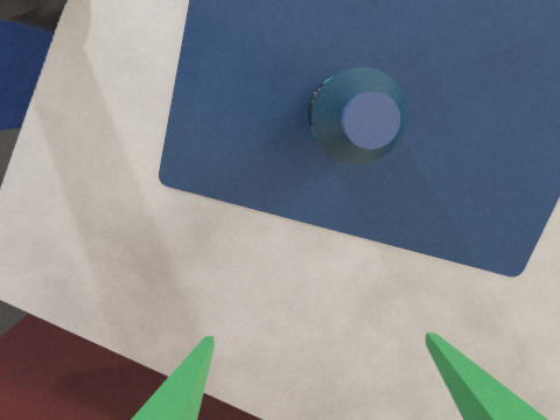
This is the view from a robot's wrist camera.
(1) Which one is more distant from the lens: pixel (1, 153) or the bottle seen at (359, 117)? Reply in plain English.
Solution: It would be pixel (1, 153).
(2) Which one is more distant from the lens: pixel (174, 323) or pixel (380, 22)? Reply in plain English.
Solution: It would be pixel (174, 323).
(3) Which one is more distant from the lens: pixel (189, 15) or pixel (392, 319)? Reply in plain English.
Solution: It would be pixel (392, 319).
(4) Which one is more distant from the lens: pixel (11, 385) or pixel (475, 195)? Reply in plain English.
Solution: It would be pixel (11, 385).
